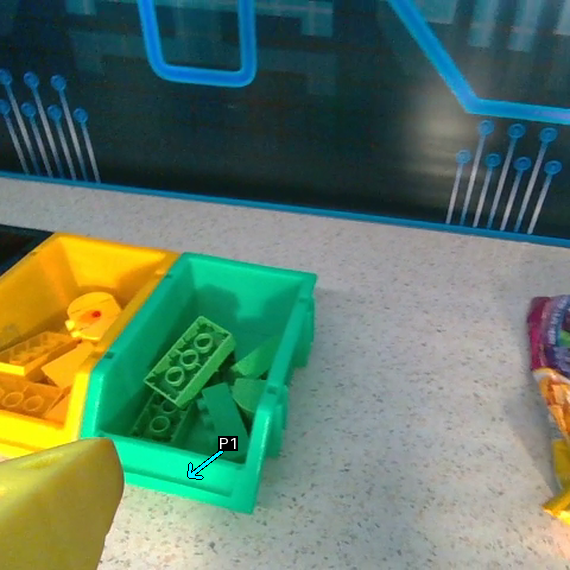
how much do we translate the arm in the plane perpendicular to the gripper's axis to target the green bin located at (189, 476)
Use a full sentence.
To line the gripper up with the green bin located at (189, 476), it should move 10.0 cm to the left and 16.3 cm down.

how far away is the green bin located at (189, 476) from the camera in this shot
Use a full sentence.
Measured from the camera, the green bin located at (189, 476) is 29.2 cm away.

